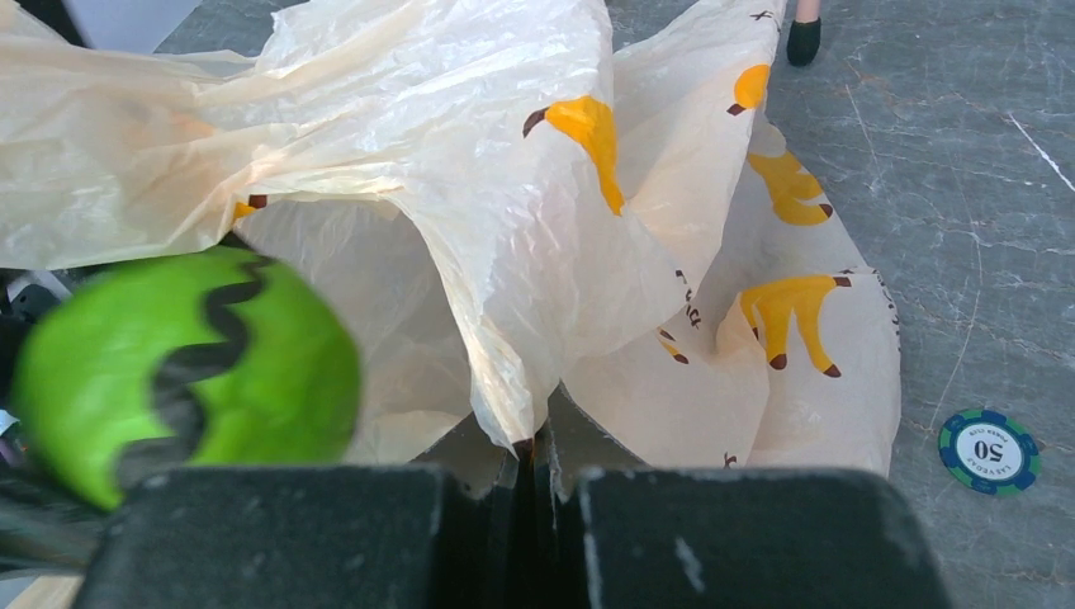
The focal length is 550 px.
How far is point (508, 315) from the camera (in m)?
0.095
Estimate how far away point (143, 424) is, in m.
0.112
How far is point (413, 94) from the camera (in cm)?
12.6
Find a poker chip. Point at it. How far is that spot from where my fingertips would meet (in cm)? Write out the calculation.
Where the fingertips would meet: at (530, 369), depth ≈ 14.9 cm
Poker chip: at (990, 457), depth ≈ 26.0 cm
Forward = object depth - fingertip depth = 26.0 - 14.9 = 11.1 cm
Right of the fingertips ≈ 22.0 cm
Down from the fingertips ≈ 5.5 cm
Distance = √(forward² + right² + down²) = √(11.1² + 22.0² + 5.5²) = 25.2 cm
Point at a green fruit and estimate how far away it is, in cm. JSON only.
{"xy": [247, 400], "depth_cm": 11.8}
